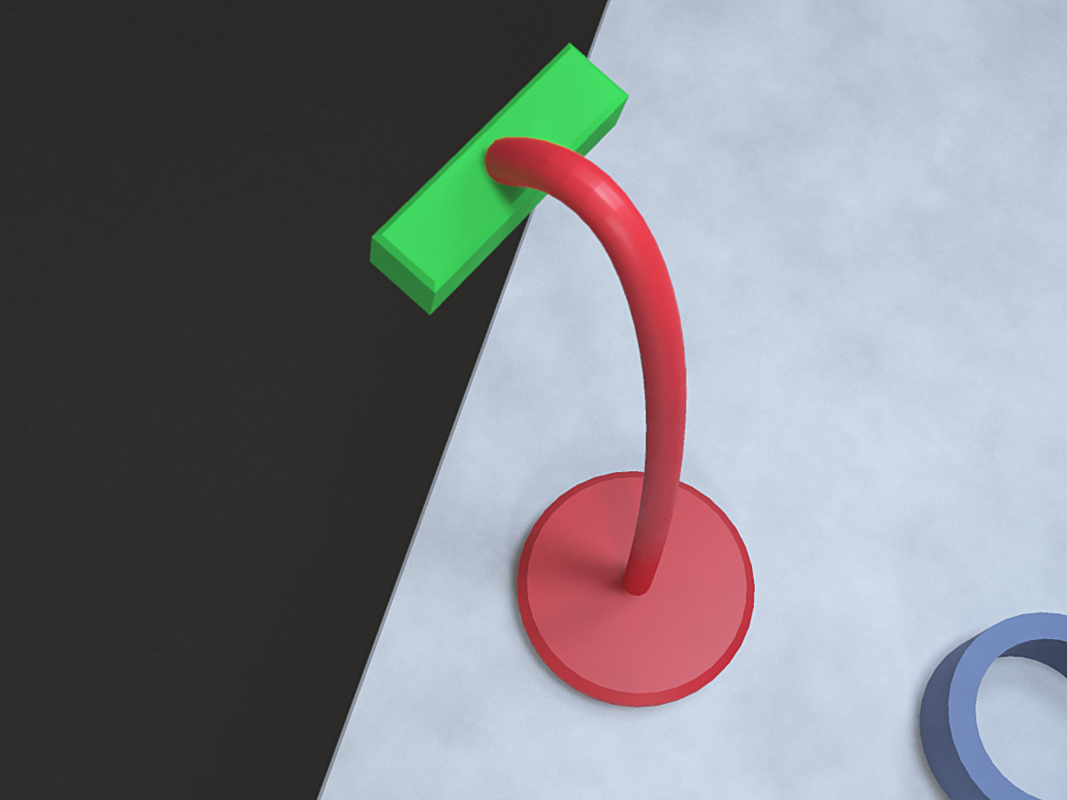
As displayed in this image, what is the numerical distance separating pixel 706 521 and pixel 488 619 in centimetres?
12.3

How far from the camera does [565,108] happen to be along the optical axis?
0.41 m

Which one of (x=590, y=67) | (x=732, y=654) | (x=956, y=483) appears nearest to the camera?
(x=590, y=67)

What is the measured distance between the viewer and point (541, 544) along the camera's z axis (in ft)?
2.25

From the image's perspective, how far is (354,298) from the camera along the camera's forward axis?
1703mm

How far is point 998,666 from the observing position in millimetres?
684

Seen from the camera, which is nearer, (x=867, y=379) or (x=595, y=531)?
(x=595, y=531)

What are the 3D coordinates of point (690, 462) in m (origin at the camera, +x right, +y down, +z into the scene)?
(0.084, 0.034, 0.721)

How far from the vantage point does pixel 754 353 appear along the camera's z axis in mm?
744

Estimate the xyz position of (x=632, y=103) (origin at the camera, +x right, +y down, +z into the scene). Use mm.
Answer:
(59, -177, 800)

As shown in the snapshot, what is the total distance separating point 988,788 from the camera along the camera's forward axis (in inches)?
24.24

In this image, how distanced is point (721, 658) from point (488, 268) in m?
1.10

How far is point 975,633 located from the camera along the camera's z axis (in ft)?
2.26

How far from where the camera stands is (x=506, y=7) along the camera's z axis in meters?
1.86

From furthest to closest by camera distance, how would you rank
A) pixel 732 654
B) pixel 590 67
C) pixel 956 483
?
1. pixel 956 483
2. pixel 732 654
3. pixel 590 67

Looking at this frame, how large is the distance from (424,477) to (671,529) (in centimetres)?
95.3

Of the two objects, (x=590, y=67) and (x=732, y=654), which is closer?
(x=590, y=67)

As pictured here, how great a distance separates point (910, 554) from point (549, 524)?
191 mm

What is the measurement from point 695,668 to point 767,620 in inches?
2.07

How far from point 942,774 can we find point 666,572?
165mm

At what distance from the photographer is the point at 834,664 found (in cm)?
68.3

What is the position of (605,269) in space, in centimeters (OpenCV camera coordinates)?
(4.1, -7.4, 76.1)

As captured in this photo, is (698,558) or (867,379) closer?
(698,558)
